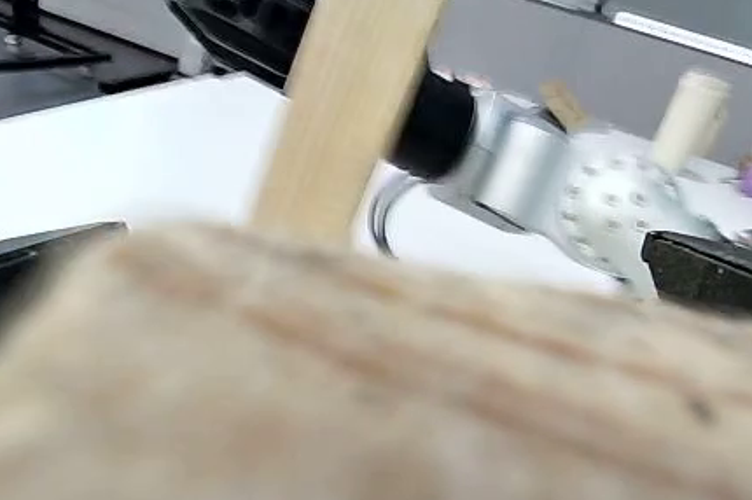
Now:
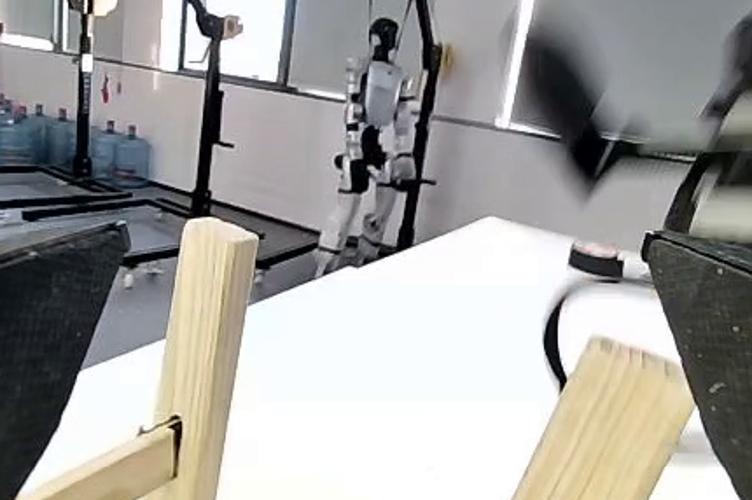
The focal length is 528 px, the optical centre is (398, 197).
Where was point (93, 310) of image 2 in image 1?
on the gripper
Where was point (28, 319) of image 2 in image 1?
on the gripper
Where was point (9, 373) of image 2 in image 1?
on the gripper
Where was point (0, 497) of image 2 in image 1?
on the gripper
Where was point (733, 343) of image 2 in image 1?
on the gripper
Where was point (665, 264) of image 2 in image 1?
on the gripper
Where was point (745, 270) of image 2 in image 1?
on the gripper
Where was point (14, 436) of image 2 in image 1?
on the gripper
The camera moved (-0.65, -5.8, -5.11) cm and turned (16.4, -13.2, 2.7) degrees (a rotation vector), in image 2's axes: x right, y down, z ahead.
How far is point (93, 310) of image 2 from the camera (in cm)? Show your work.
In image 1: it moves with the camera, so can't triangulate
Depth by eye ≈ 8.9 cm
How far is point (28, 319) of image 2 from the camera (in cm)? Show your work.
In image 1: it moves with the camera, so can't triangulate
Depth by eye ≈ 7.2 cm
